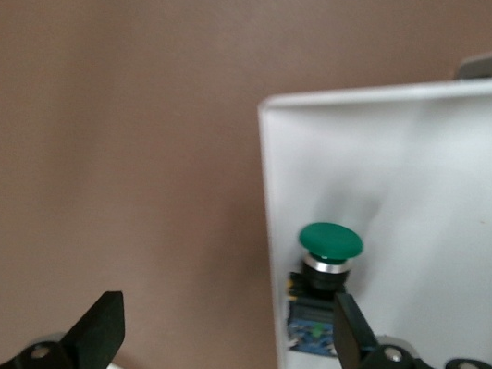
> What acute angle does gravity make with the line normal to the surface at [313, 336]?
9°.
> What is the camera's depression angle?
72°.
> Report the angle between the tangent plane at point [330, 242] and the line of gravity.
12°.
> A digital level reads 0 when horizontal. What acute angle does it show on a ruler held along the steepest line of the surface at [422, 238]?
5°.
